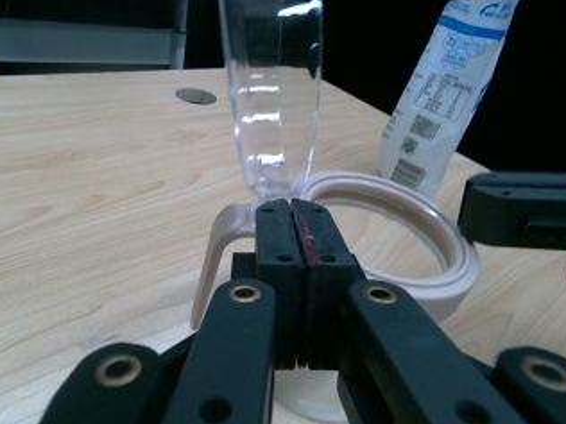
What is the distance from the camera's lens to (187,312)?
213 mm

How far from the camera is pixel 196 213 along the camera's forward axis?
11.14 inches

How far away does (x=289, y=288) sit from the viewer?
0.258 ft

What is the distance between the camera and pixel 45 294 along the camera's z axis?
7.75 inches

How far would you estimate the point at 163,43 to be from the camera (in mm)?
1605

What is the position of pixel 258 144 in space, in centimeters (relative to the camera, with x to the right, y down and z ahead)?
(-0.8, -2.2, 12.4)

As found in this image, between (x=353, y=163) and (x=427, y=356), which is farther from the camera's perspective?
(x=353, y=163)

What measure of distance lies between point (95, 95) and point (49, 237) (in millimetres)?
223

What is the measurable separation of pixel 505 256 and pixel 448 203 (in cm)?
7.6

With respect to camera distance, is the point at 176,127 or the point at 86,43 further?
the point at 86,43

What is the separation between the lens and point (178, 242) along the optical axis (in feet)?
0.835

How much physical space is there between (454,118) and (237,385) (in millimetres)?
306

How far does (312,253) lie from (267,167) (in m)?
0.049

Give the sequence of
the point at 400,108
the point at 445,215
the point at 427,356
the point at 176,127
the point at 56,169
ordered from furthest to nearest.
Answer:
the point at 176,127 → the point at 400,108 → the point at 56,169 → the point at 445,215 → the point at 427,356

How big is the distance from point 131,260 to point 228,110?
26.3 centimetres

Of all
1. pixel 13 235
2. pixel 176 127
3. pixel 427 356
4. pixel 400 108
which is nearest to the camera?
pixel 427 356

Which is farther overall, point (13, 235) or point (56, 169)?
point (56, 169)

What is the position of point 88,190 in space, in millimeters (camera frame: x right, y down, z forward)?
(-142, -16, 273)

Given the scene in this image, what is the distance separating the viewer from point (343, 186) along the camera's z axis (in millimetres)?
185

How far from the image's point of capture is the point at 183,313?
21.1 centimetres

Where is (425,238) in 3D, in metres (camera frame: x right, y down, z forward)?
(0.064, 0.012, 0.181)

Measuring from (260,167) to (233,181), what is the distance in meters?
0.211

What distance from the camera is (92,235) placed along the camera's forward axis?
0.785 ft
